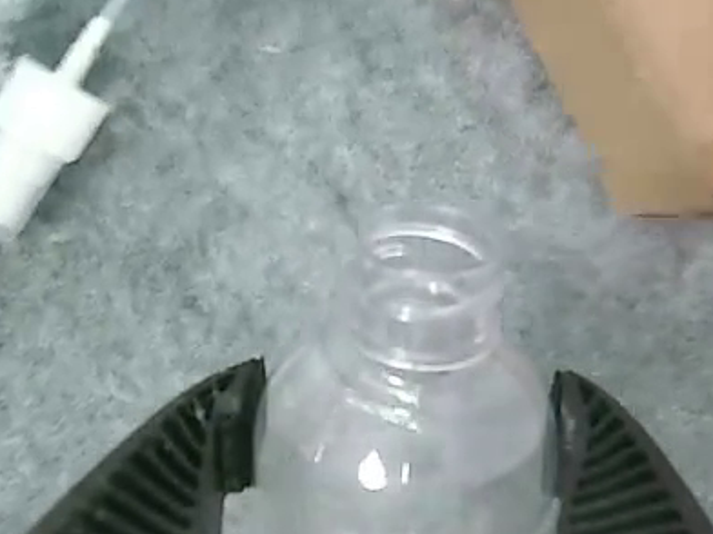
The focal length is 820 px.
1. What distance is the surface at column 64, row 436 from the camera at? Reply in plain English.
The range from the camera to the surface at column 64, row 436 is 8.4 inches.
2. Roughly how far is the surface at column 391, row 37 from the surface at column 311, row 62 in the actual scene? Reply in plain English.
Straight-line distance, the surface at column 391, row 37 to the surface at column 311, row 62: 0.9 inches.
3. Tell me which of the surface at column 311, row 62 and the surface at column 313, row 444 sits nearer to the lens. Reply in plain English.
The surface at column 311, row 62 and the surface at column 313, row 444 differ in depth, and the closer of them is the surface at column 313, row 444.
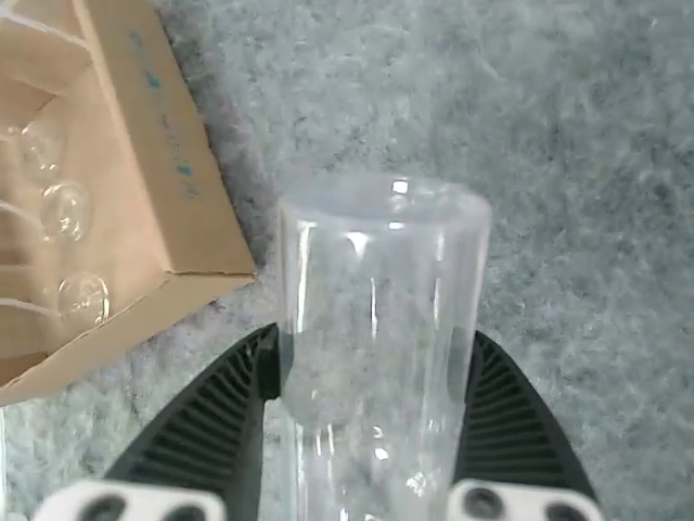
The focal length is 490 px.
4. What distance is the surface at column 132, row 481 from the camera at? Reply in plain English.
The range from the camera to the surface at column 132, row 481 is 3.1 inches.
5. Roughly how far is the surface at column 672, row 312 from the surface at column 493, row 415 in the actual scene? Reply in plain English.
Straight-line distance, the surface at column 672, row 312 to the surface at column 493, row 415: 3.8 inches.
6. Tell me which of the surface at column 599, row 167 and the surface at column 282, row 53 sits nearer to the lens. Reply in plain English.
The surface at column 599, row 167 and the surface at column 282, row 53 differ in depth, and the closer of them is the surface at column 599, row 167.
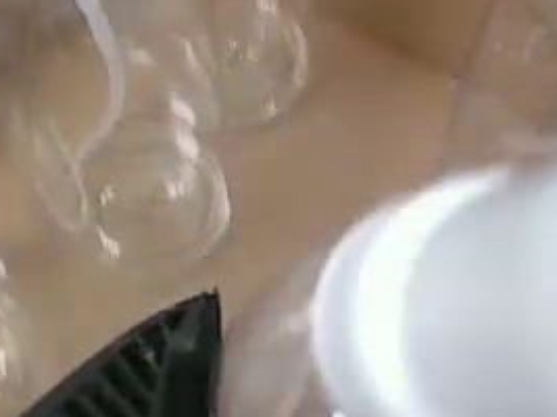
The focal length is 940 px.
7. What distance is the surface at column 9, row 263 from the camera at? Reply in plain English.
The range from the camera to the surface at column 9, row 263 is 7.9 inches.
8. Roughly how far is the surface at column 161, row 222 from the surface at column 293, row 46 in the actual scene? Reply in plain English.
Straight-line distance, the surface at column 161, row 222 to the surface at column 293, row 46: 2.1 inches.
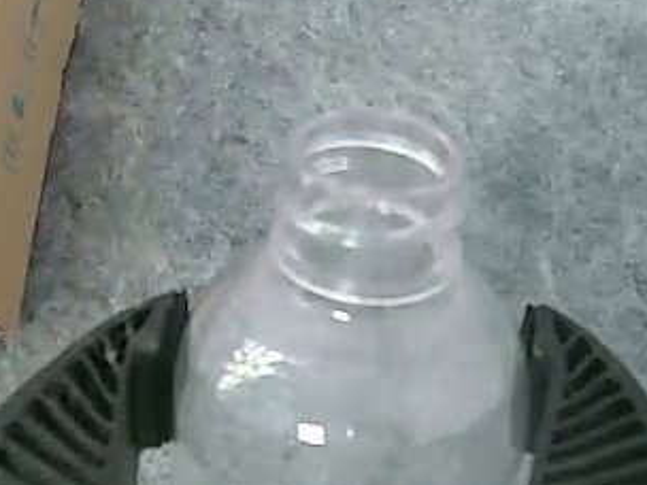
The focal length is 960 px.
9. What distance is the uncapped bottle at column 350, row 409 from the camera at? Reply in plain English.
The range from the camera to the uncapped bottle at column 350, row 409 is 4.8 inches.
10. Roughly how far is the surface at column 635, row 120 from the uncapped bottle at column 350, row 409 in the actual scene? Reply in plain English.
Straight-line distance, the surface at column 635, row 120 to the uncapped bottle at column 350, row 409: 5.9 inches.
